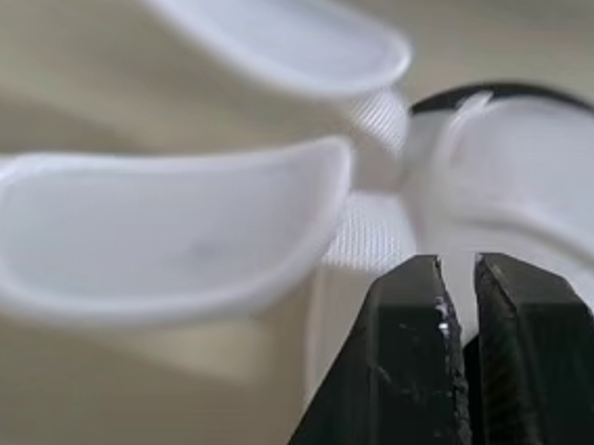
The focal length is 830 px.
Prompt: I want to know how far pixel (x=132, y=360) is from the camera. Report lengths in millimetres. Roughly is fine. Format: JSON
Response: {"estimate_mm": 168}

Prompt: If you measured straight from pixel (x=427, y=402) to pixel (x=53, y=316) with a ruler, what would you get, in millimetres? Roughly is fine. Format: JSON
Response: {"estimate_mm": 76}

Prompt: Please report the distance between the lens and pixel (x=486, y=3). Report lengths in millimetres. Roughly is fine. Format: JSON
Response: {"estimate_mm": 321}

